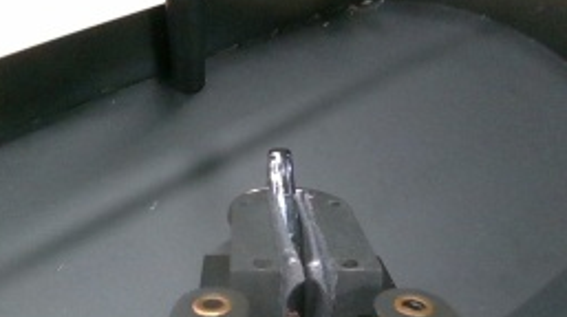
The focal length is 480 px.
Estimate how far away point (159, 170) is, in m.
0.158
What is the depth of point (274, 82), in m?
0.181
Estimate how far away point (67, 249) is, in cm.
14.2
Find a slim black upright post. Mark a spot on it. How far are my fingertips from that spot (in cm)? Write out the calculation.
Where the fingertips would meet: at (281, 232), depth ≈ 11.4 cm
Slim black upright post: at (182, 12), depth ≈ 14.7 cm
Ahead = object depth - fingertip depth = 14.7 - 11.4 = 3.3 cm
Right of the fingertips ≈ -2.8 cm
Down from the fingertips ≈ -6.6 cm
Total distance = sqrt(ahead^2 + right^2 + down^2) = sqrt(3.3^2 + (-2.8)^2 + (-6.6)^2) = 7.9 cm
